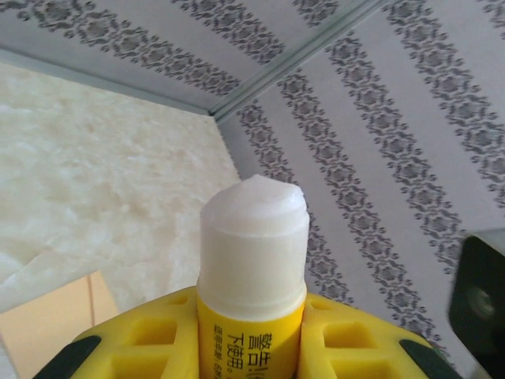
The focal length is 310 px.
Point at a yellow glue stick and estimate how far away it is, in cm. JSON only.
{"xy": [251, 288], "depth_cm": 6.2}
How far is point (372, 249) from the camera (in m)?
0.682
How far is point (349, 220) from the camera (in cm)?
70.3
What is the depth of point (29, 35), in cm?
42.2
